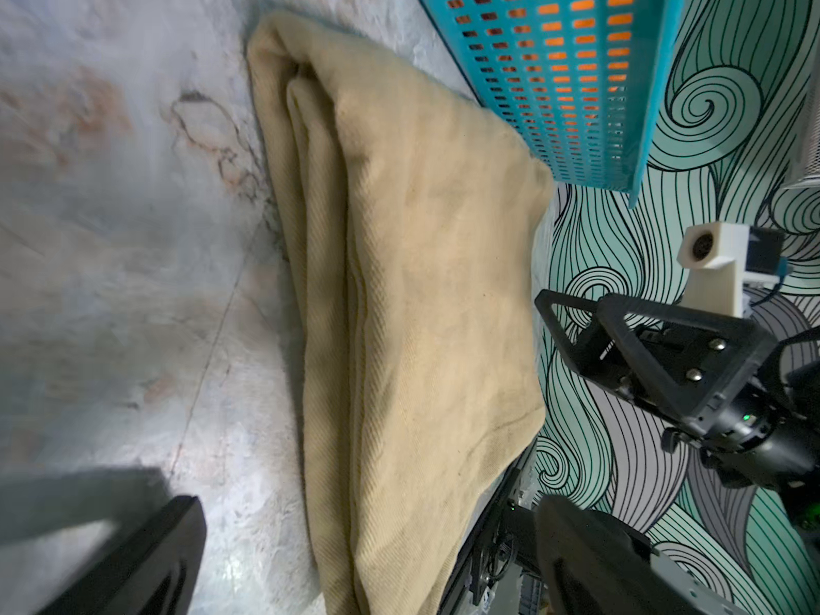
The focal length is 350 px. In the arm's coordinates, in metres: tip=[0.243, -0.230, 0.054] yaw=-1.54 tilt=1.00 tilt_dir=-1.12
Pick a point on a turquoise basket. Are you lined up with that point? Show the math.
Turquoise basket: pixel (563, 65)
Going straight down, the gripper lands at: (261, 454)
Error right in the picture ≈ 0.146 m
Error up in the picture ≈ 0.160 m
Picture right, in the arm's axes = (cos(yaw), sin(yaw)) = (cos(-1.54), sin(-1.54)) = (0.031, -1.000)
Picture up, in the arm's axes = (-sin(yaw), cos(yaw)) = (1.000, 0.031)
Move = error right * picture right + error up * picture up = 0.146 * (0.031, -1.000) + 0.160 * (1.000, 0.031) = (0.165, -0.141) m
Target = tip + move = (0.243, -0.230) + (0.165, -0.141) = (0.408, -0.371) m
Distance to move = sqrt(0.165^2 + (-0.141)^2) = 0.217 m
Lined up (within 0.02 m)? 0.217 >= 0.02, so no
